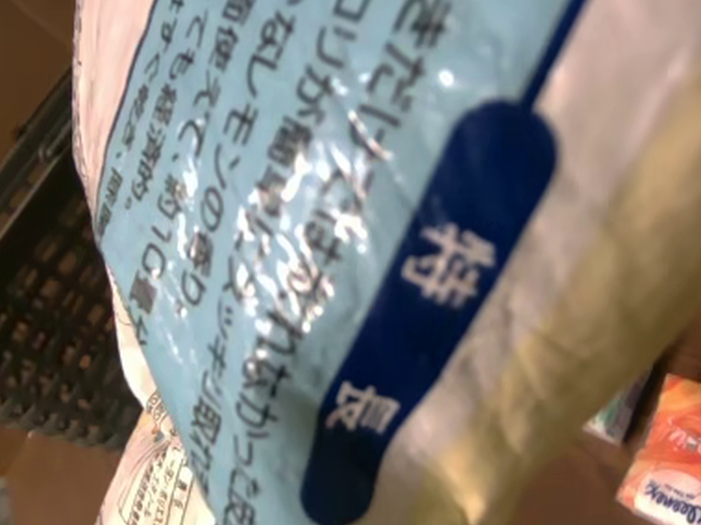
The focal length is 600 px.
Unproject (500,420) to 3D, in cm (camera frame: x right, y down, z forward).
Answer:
(1.5, 1.6, 6.3)

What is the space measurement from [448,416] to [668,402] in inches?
11.85

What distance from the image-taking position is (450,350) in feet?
0.197

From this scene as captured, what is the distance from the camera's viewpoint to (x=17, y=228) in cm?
46.2

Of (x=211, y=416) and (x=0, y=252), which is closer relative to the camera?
(x=211, y=416)

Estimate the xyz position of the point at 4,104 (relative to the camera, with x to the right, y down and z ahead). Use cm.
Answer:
(-47.3, -21.6, 78.2)

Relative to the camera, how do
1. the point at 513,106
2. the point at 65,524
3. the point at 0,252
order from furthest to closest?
the point at 65,524
the point at 0,252
the point at 513,106

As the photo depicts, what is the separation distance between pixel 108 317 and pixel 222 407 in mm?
513

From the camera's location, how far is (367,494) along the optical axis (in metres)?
0.064

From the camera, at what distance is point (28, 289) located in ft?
1.594

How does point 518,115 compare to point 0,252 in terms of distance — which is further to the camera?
point 0,252

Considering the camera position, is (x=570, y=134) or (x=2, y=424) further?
(x=2, y=424)

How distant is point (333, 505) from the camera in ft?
0.218

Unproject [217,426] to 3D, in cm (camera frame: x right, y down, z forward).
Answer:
(-1.5, 1.9, 6.8)

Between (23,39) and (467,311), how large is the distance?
0.903 m

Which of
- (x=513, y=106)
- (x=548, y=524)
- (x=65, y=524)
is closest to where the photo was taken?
(x=513, y=106)

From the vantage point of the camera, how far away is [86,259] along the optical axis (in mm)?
510

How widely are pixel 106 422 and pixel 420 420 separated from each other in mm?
572

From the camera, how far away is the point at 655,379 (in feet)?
1.164

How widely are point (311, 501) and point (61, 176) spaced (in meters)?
0.481

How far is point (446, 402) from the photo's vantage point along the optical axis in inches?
2.43

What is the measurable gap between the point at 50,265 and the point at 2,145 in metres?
0.410

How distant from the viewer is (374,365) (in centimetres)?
6.1
